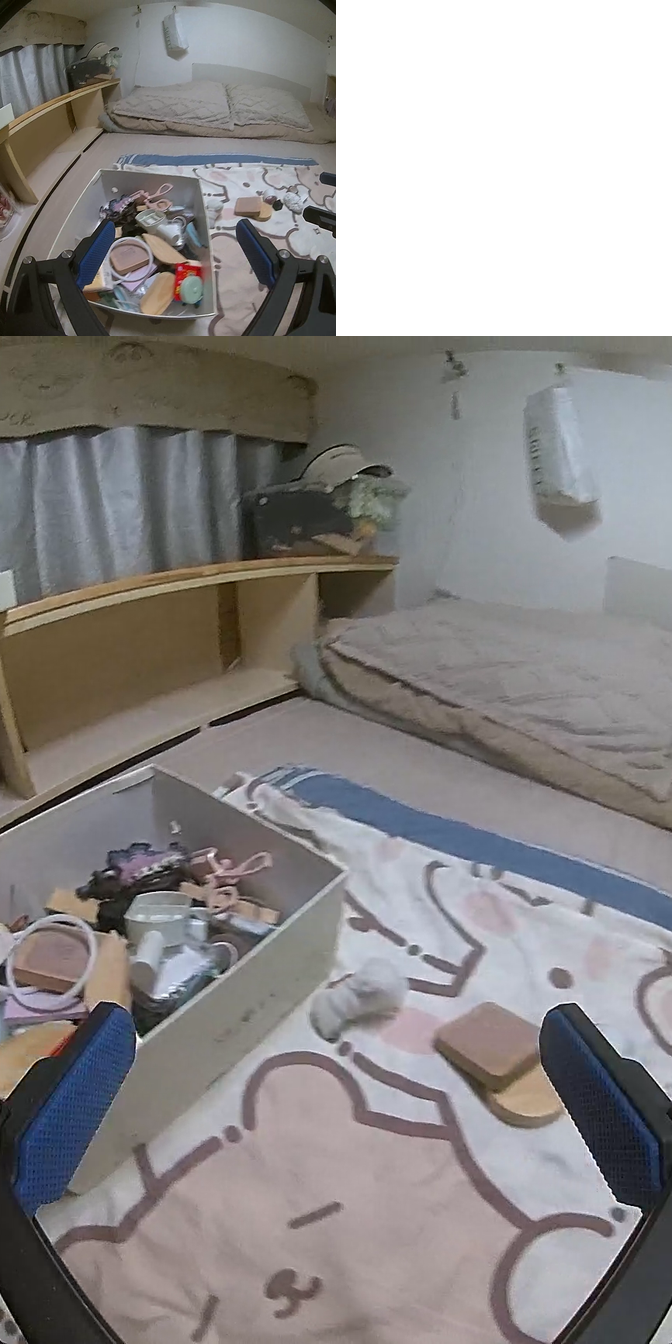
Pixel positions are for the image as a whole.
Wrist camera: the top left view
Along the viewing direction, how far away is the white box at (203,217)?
Roughly 29.7 cm from the viewpoint.
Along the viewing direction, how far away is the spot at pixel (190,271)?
Roughly 22.0 cm from the viewpoint.
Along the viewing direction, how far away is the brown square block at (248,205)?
Roughly 39.4 cm from the viewpoint.
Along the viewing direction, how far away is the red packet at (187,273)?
Roughly 21.6 cm from the viewpoint.
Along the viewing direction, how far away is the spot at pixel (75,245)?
Roughly 25.2 cm from the viewpoint.
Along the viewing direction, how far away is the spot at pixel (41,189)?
Roughly 45.6 cm from the viewpoint.
